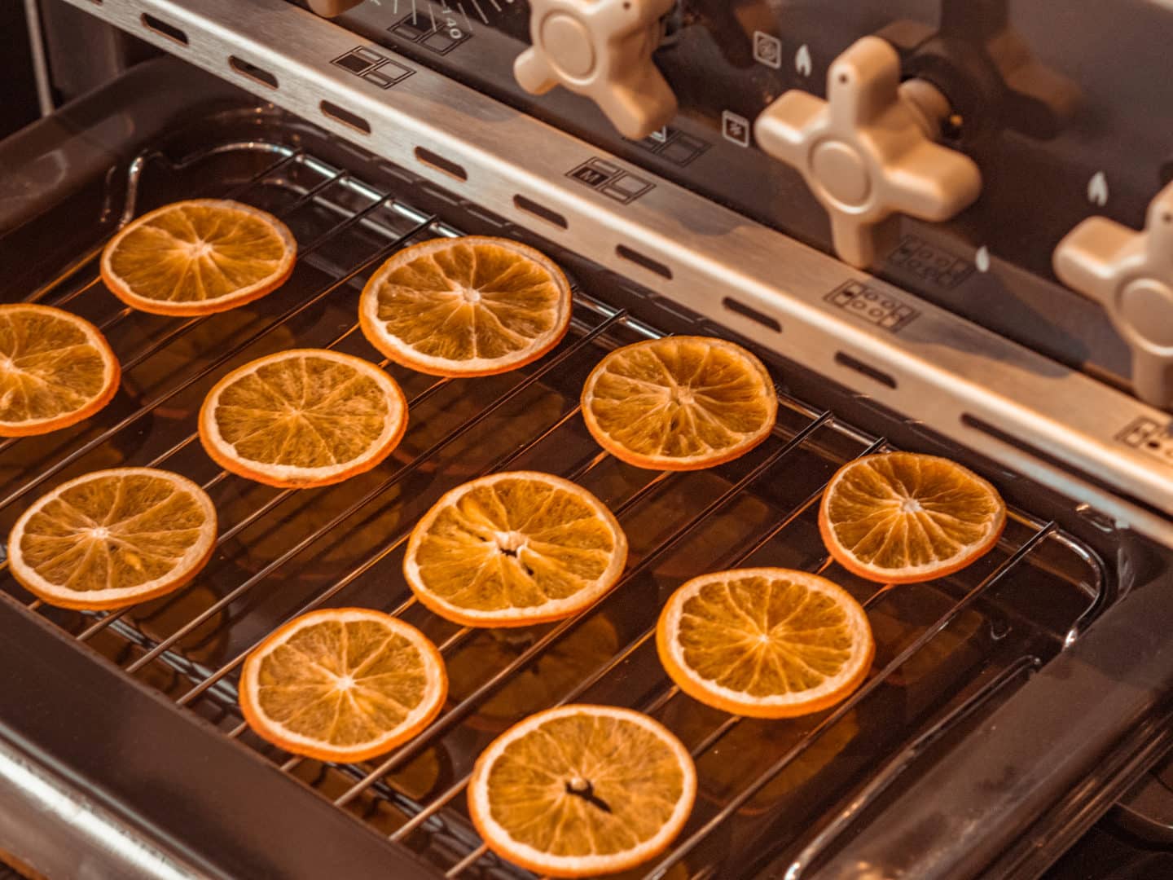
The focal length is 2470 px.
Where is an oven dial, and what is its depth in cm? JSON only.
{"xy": [871, 149], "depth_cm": 63.8}
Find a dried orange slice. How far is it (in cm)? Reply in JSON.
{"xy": [514, 551], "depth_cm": 86.9}
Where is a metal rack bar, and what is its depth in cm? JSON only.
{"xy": [366, 499], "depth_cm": 89.2}
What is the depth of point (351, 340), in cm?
96.3
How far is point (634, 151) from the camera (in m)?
0.740
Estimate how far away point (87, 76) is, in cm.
104.5
